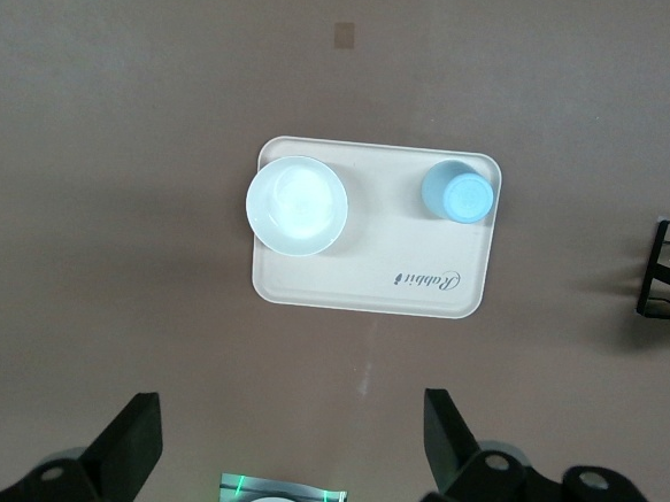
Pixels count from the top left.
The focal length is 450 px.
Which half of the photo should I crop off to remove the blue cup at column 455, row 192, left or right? right
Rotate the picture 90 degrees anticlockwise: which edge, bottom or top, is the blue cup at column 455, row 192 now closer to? top
